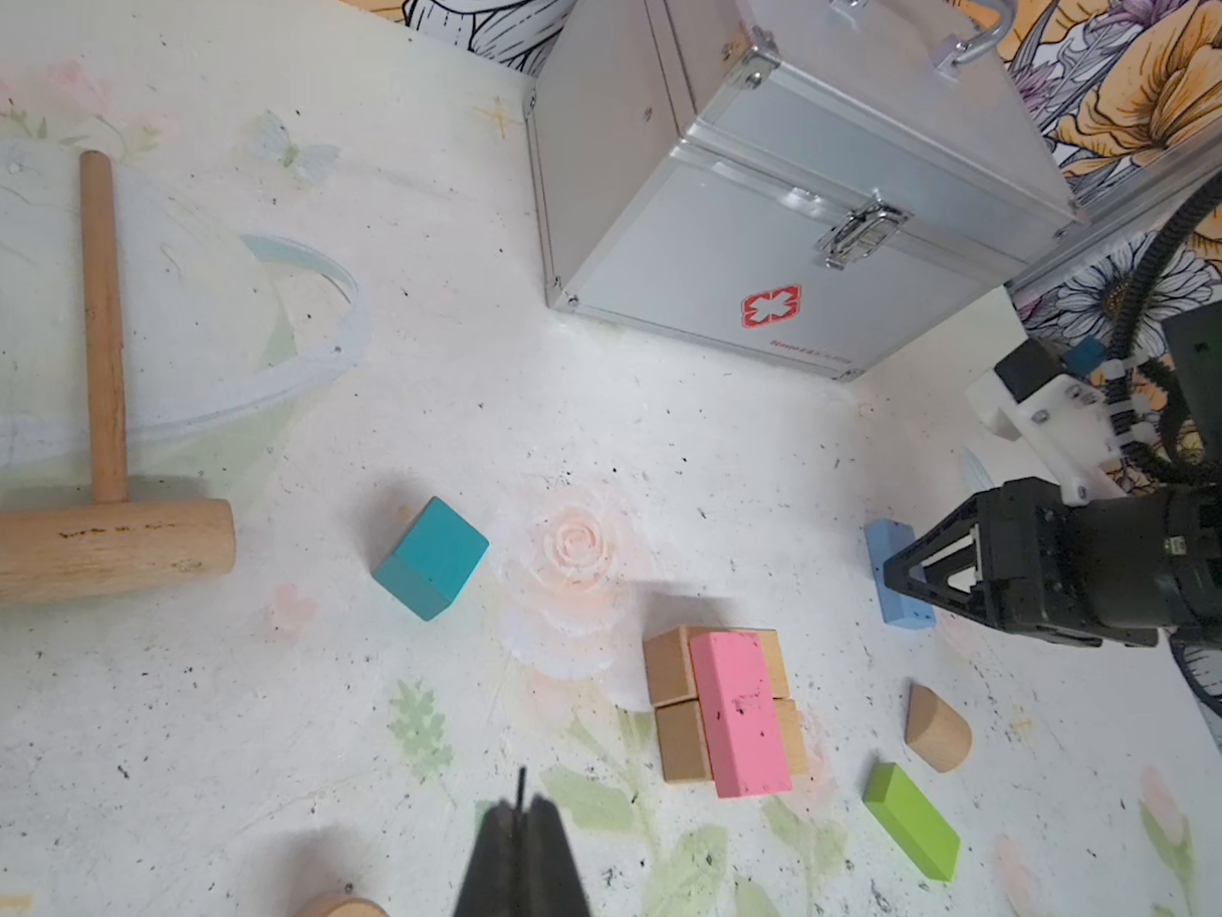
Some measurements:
Drawing a vertical line through the teal cube at pixel (430,564), how many of the plain wooden mallet and the teal cube at pixel (430,564) lie strictly to its left in the picture: one or none?
Answer:
one
Going left to right through the image, is the plain wooden mallet the first of the pink painted wooden brick at pixel (731,665) and the plain wooden mallet you would count?
Answer:
yes
Suppose the teal cube at pixel (430,564) is pushed on its left side, camera view. Does it slide toward the pink painted wooden brick at pixel (731,665)?
Answer:
yes
